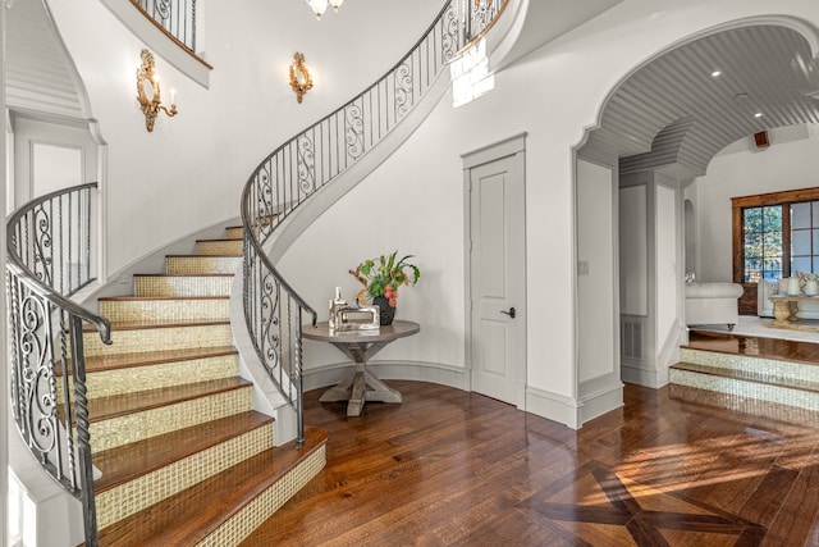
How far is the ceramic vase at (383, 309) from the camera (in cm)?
396.7
